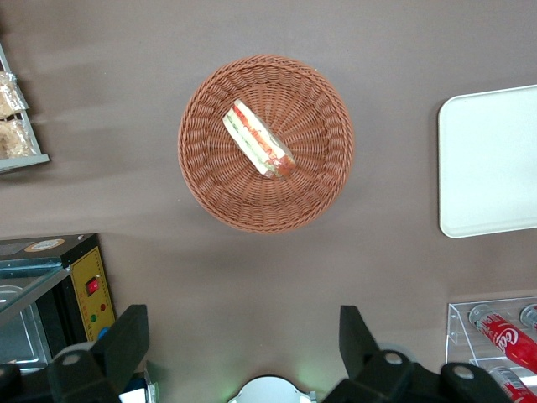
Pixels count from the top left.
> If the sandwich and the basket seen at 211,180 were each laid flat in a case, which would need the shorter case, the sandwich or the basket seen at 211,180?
the sandwich
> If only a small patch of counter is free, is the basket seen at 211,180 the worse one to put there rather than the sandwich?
yes
